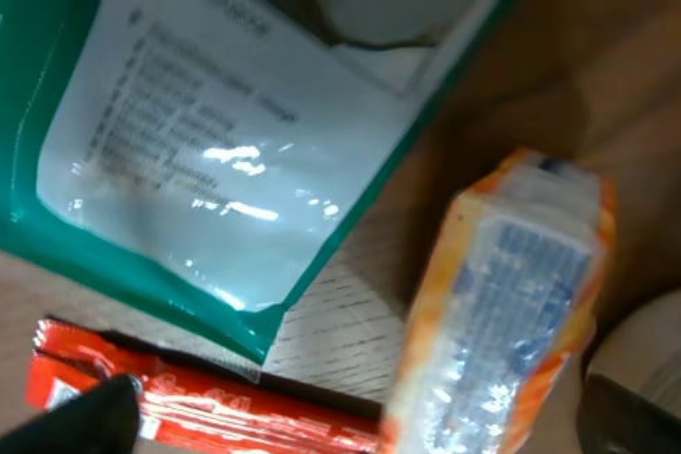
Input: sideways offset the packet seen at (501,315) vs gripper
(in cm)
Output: 3.2 centimeters right
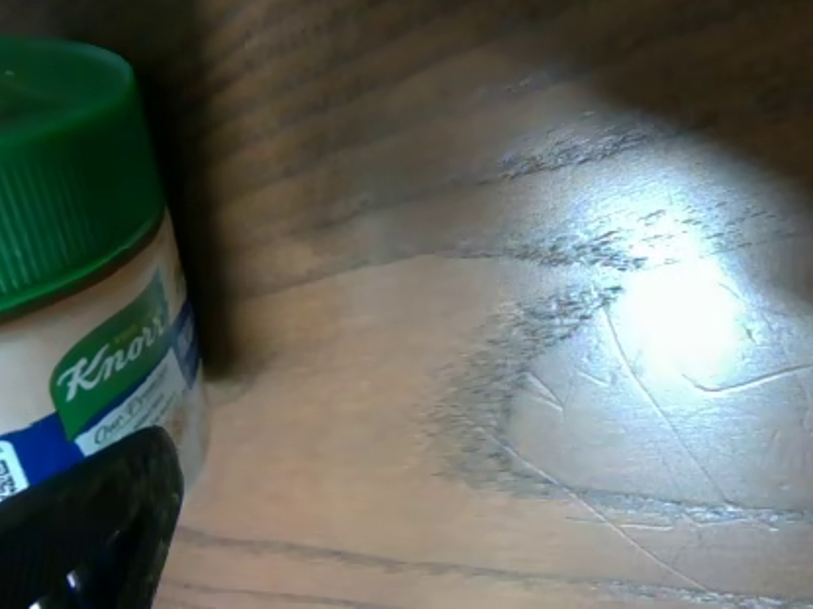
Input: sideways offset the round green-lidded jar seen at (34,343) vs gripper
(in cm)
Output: 6.1 centimeters left
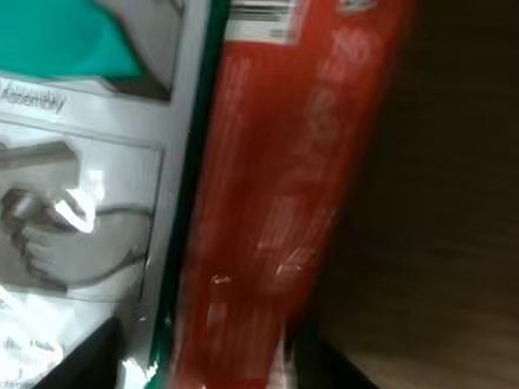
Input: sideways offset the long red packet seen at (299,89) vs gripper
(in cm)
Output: 1.8 centimeters right
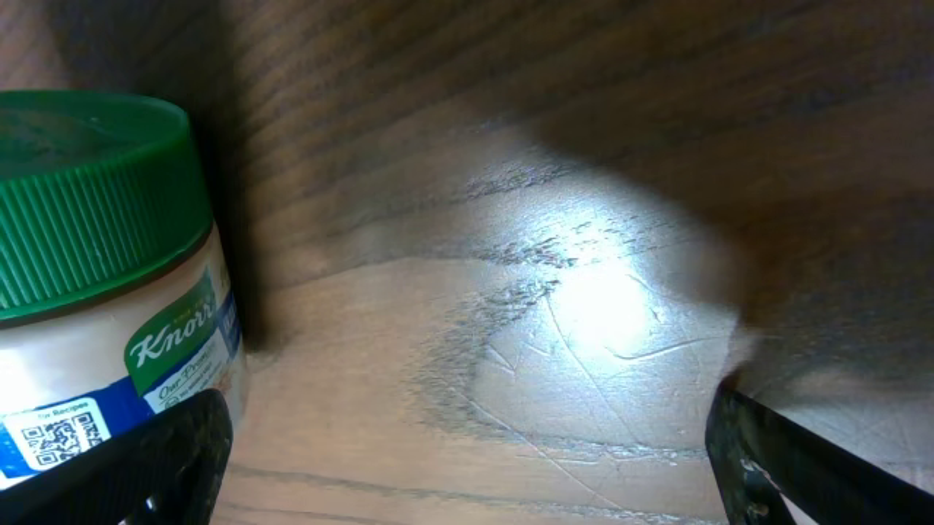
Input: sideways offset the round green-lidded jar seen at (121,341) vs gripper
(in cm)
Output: 6.1 centimeters left
